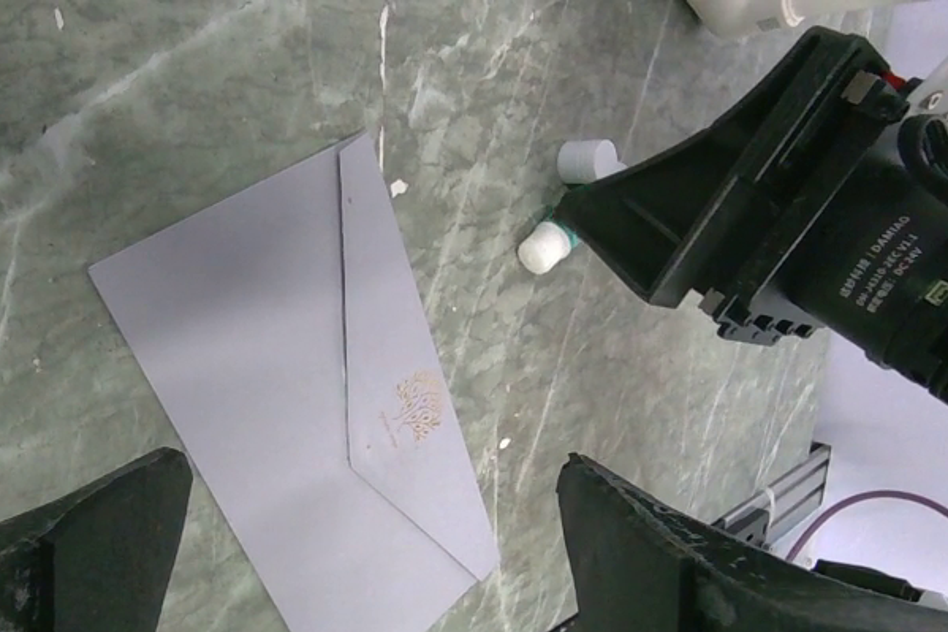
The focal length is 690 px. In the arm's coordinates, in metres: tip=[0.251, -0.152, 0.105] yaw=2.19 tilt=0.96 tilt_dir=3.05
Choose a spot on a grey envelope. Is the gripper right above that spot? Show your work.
Grey envelope: pixel (314, 460)
Going straight down, the gripper lands at: (174, 390)
Offset right in the image ≈ 0.055 m
Offset up in the image ≈ -0.035 m
Image right, in the arm's axes = (cos(yaw), sin(yaw)) = (cos(2.19), sin(2.19)) = (-0.580, 0.814)
Image up, in the arm's axes = (-sin(yaw), cos(yaw)) = (-0.814, -0.580)
Move = offset right × image right + offset up × image up = 0.055 × (-0.580, 0.814) + (-0.035) × (-0.814, -0.580) = (-0.003, 0.065) m
Target = tip + move = (0.251, -0.152) + (-0.003, 0.065) = (0.248, -0.087) m
Distance to move = √((-0.003)² + 0.065²) = 0.065 m
Lined up (within 0.02 m)? 0.065 ≥ 0.02, so no
